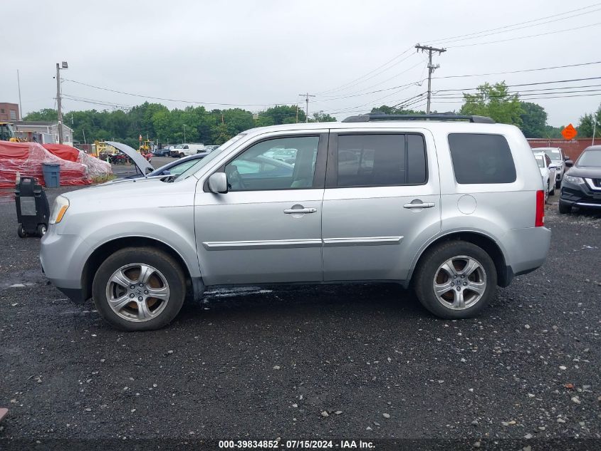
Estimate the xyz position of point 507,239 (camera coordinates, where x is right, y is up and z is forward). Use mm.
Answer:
(1979, -129, 4986)

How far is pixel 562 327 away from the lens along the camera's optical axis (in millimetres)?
4931

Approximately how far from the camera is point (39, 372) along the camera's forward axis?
4.04m

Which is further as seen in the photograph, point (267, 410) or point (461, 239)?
point (461, 239)

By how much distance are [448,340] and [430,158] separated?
1708mm

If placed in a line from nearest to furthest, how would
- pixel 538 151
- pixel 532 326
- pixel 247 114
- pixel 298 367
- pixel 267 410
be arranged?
pixel 267 410
pixel 298 367
pixel 532 326
pixel 538 151
pixel 247 114

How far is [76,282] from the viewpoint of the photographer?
467 centimetres

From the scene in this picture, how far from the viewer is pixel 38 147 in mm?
20977

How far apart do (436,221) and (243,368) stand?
224cm

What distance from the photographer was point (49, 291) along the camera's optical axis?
245 inches

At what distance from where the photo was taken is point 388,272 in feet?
16.4

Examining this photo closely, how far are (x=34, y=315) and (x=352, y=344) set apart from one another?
3.28 metres

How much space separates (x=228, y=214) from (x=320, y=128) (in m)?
1.23

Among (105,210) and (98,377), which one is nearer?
(98,377)

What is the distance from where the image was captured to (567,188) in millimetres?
12645

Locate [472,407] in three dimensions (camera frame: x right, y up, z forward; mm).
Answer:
(1151, -1220, 3487)

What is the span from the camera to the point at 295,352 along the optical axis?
4.38 meters

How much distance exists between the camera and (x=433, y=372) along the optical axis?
4.00 metres

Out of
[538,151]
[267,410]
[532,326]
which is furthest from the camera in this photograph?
[538,151]

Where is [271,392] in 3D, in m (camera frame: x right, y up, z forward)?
(-0.21, -1.19, 3.71)

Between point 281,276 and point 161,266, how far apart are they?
1.10 m

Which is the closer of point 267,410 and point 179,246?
point 267,410

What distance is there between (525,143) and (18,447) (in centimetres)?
492
